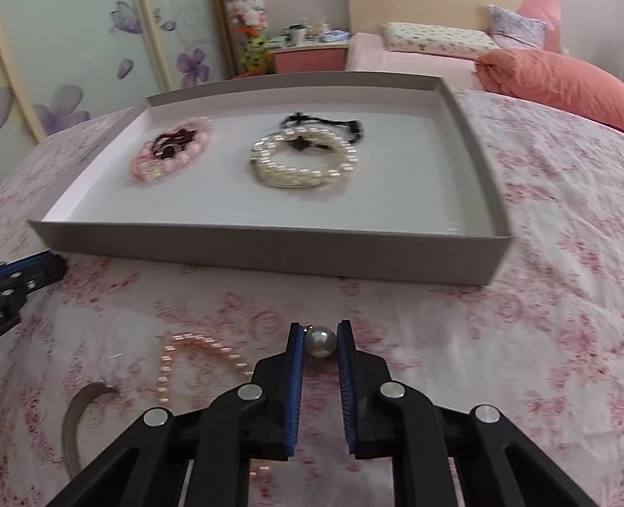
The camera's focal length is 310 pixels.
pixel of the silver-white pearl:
320,343
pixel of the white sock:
white sock not visible
